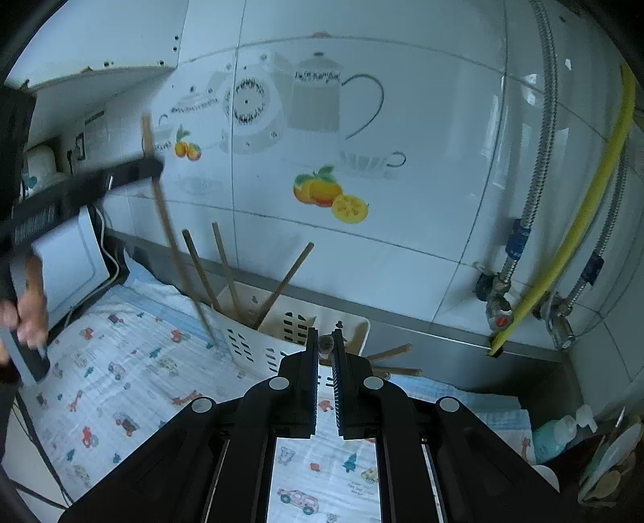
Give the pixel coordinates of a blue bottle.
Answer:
(555, 436)

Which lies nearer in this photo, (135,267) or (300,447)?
(300,447)

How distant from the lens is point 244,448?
0.050 m

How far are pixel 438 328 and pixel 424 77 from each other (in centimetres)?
33.5

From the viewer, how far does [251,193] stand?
1.075 ft

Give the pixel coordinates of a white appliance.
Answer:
[69,262]

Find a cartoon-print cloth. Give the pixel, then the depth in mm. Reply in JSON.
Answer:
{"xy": [120, 382], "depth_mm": 296}

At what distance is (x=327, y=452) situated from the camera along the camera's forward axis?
0.276 metres

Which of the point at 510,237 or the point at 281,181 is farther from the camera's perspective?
the point at 281,181

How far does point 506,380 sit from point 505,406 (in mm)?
55

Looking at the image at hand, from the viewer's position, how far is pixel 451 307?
0.323m

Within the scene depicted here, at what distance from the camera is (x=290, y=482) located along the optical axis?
23.4 cm

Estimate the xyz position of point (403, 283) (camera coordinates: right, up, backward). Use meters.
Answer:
(0.113, -0.013, -0.330)

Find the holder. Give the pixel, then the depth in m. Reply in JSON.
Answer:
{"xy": [257, 346], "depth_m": 0.296}

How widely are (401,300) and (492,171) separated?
0.708ft

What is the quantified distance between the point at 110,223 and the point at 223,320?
1.804ft

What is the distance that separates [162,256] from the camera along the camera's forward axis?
44.9cm

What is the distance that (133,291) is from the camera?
48.1 centimetres

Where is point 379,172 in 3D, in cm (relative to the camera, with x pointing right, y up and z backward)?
(6.7, 11.6, -26.3)

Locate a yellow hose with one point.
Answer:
[584, 225]

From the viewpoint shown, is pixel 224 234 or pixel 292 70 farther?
pixel 224 234

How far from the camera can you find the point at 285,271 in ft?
1.263
